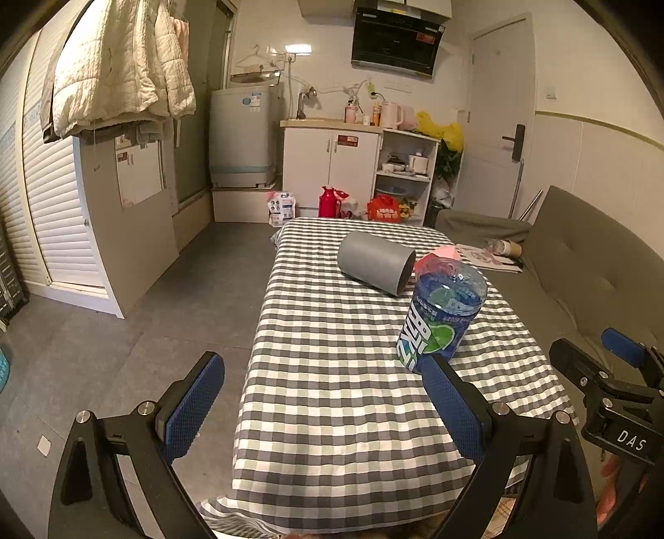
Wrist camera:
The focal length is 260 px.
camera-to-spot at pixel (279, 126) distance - 1747 mm
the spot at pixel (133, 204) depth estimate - 910 mm
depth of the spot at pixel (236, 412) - 672 mm
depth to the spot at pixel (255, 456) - 166 mm
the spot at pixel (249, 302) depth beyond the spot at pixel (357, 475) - 960 mm
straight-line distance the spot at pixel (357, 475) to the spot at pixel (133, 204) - 1296 mm
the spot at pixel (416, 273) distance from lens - 380 mm
